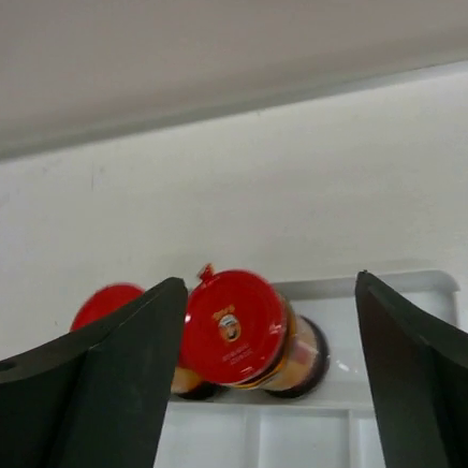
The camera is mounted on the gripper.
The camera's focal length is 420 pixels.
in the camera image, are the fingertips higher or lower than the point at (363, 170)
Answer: lower
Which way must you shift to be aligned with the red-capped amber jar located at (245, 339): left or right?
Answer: left
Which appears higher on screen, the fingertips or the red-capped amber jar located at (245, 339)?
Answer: the fingertips
